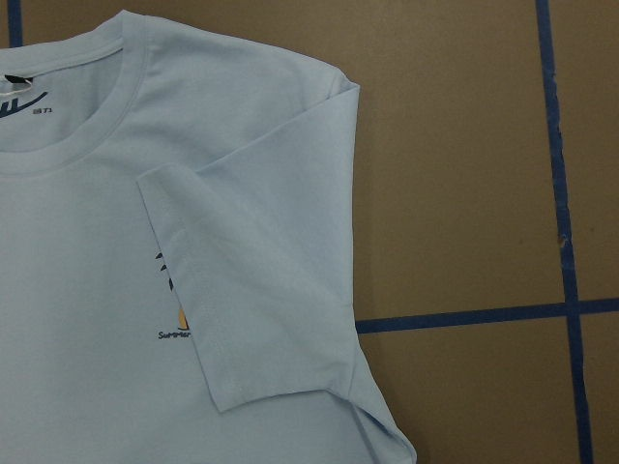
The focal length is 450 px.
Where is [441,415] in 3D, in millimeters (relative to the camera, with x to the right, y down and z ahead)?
(95, 134, 324)

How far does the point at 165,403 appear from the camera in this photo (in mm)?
318

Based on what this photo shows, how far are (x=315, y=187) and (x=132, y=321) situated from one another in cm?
16.4

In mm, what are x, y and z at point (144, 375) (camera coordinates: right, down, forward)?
(-119, 104, 320)

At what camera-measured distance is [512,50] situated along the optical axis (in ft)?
1.114

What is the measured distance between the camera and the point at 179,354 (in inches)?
12.64

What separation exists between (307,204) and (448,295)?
0.124m

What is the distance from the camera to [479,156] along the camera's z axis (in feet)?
1.099

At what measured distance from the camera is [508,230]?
0.332 m

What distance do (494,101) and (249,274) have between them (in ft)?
0.738

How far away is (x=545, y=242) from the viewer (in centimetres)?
33.2

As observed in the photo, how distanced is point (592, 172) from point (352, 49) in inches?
7.99

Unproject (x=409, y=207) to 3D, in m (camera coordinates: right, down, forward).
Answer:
(0.074, -0.017, 0.332)

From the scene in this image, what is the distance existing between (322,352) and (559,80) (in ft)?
0.889

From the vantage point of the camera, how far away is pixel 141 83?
0.333 meters

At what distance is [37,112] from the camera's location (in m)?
0.332

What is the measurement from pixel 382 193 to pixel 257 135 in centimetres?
10.2

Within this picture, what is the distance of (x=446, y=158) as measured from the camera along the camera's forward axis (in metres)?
0.335
